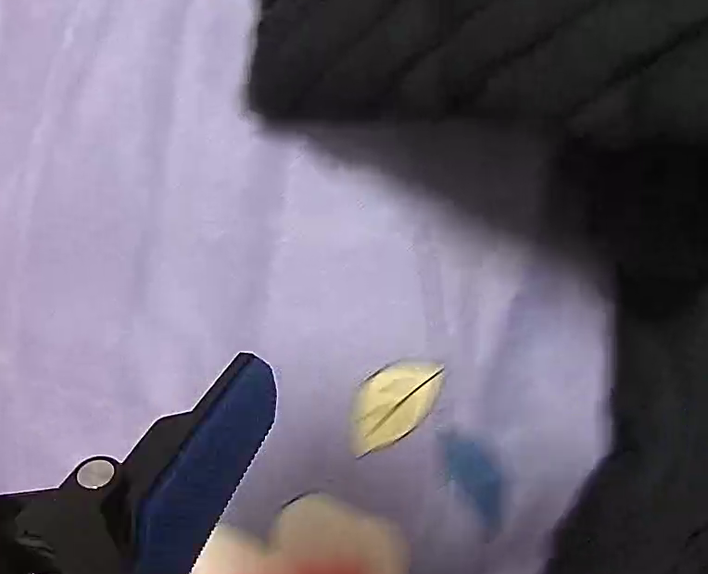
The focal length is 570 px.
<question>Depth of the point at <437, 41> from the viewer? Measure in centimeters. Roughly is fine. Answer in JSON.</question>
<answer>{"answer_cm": 18}</answer>
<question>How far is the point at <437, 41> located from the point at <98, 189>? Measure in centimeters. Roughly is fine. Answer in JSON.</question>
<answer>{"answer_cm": 18}</answer>
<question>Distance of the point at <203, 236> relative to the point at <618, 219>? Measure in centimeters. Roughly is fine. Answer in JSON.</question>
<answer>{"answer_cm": 18}</answer>
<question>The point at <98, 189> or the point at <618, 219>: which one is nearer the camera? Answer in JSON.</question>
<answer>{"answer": "point at <618, 219>"}</answer>
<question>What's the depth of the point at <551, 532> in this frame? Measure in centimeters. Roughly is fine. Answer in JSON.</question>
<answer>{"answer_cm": 24}</answer>
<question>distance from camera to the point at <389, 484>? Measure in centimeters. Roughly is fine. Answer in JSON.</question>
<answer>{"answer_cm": 25}</answer>
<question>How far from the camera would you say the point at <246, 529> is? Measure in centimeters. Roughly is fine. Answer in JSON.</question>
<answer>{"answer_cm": 25}</answer>
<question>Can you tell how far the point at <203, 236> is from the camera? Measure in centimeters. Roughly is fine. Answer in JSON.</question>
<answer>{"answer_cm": 26}</answer>
